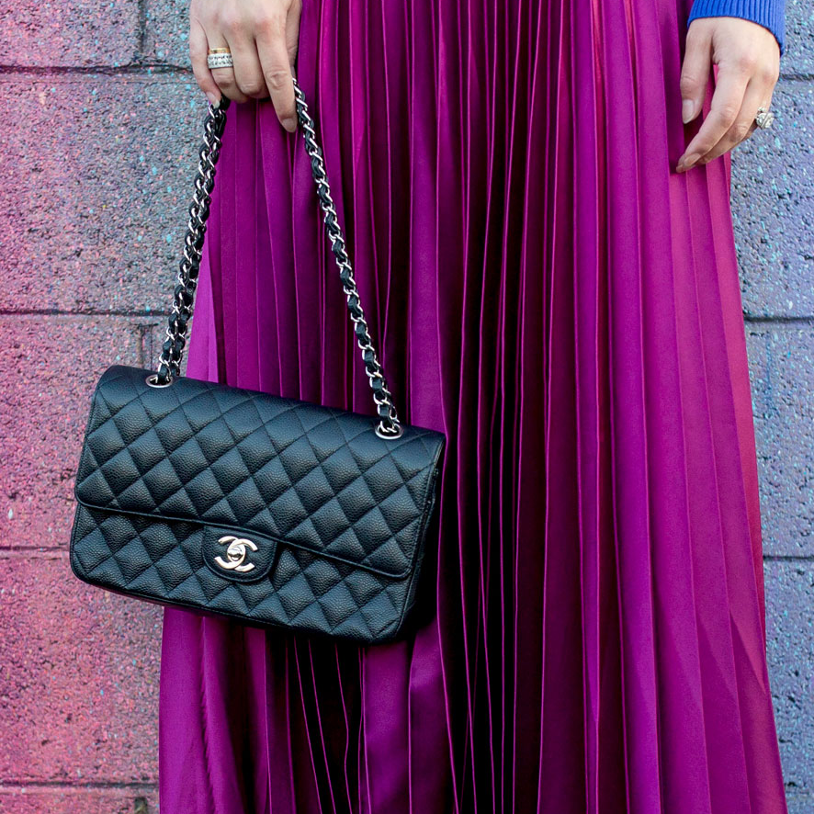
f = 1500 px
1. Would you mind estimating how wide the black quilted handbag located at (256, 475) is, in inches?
10.1
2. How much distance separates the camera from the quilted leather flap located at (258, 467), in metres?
1.013
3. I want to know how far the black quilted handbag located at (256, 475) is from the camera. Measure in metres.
1.014
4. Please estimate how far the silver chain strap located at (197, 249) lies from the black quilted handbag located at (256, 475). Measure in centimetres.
19.2
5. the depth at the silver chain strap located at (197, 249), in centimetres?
109.1
